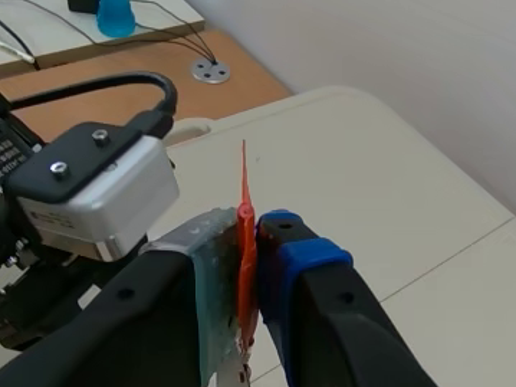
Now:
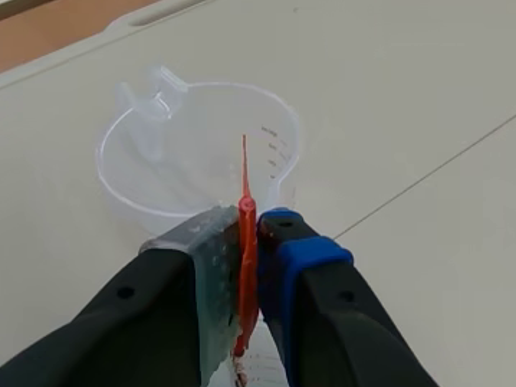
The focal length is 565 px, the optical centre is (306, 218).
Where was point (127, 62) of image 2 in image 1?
hidden
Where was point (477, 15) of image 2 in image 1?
[401, 184]
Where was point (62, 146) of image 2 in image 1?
hidden
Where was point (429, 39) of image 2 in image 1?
[361, 201]
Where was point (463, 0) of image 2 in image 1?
[391, 168]
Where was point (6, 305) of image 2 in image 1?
out of view
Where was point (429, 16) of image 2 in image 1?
[363, 180]
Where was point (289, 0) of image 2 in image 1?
[255, 149]
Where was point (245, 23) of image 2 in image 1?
[218, 166]
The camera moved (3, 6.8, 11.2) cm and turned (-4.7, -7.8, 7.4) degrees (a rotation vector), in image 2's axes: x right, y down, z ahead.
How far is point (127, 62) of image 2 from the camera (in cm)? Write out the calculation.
In image 1: hidden, so can't triangulate
Depth ≈ 43.2 cm
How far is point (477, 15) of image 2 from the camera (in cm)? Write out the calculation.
In image 1: (401, 184)
Lens distortion: small
Corrected for the turn = (401, 184) rotated by (4.7, 7.8, -7.4) degrees = (475, 118)
Parallax in y = 118 − 15 = 103 px
Pixels from centre = 118 − 218 = -100 px
Depth = (focal length × move down − pixels from centre × move ahead) / parallax = (565 × 6.8 − (-100) × 11.2) / 103 = (3842 − (-1120)) / 103 = 4962 / 103 = 48.2 cm
